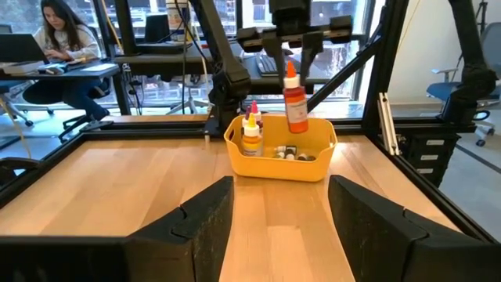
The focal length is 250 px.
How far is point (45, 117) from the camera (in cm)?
301.0
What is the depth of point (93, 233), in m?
0.363
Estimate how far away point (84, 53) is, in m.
1.955
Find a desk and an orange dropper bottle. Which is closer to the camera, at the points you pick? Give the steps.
Desk: at (78, 71), depth ≈ 165.7 cm
Orange dropper bottle: at (297, 108), depth ≈ 41.9 cm
Comparison: 41.9 < 165.7
Answer: orange dropper bottle
